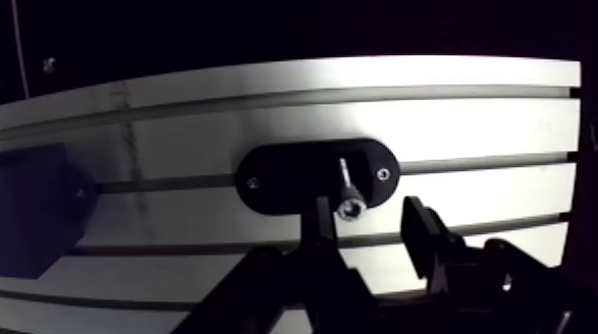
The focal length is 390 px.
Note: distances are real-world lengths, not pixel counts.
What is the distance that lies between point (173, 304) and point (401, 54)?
0.250 m

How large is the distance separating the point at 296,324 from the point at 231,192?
11.6 centimetres

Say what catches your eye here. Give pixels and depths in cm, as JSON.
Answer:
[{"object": "black oval holder", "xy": [276, 177], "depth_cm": 24.4}]

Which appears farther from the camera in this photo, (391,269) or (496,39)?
(391,269)

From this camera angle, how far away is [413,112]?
9.58 inches

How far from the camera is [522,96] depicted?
0.244m

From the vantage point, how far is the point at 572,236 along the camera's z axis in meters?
0.270

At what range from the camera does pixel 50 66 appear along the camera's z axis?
23.7 centimetres

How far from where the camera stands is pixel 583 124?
0.245 meters

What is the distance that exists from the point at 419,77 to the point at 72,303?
332 millimetres

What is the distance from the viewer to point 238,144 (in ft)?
0.817

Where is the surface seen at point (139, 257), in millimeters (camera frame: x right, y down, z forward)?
(-120, 68, 272)

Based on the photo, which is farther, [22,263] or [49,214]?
[49,214]

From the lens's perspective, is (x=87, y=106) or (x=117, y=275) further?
(x=117, y=275)

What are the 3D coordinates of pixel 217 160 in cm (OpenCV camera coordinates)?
(-5.3, -0.4, 25.2)

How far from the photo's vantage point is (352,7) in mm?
229

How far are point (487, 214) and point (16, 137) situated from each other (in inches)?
14.38

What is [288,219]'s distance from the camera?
10.30 inches
